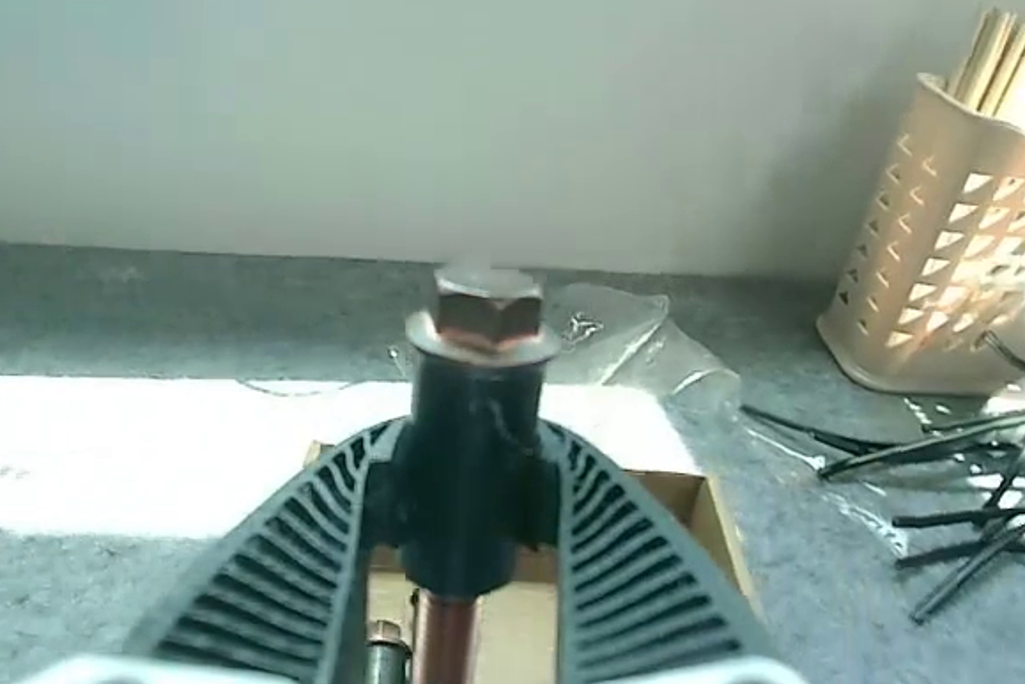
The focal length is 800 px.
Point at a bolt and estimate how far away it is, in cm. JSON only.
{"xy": [485, 312], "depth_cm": 10.7}
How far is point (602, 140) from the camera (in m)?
0.47
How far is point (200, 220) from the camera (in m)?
0.47
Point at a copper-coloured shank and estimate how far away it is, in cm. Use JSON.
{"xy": [448, 645], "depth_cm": 12.4}
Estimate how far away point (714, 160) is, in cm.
48.5
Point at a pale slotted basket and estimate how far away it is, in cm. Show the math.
Position in the image: (953, 266)
Opposite edges: (895, 392), (1008, 122)
Size in pixels = √((1008 - 895)² + (392 - 122)²) = 293 px
Actual size ≈ 15.6 cm
Distance from the camera = focal length · actual size / size in pixels = 800 · 15.6 / 293 = 42.6 cm
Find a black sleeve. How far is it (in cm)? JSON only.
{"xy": [471, 479], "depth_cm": 11.2}
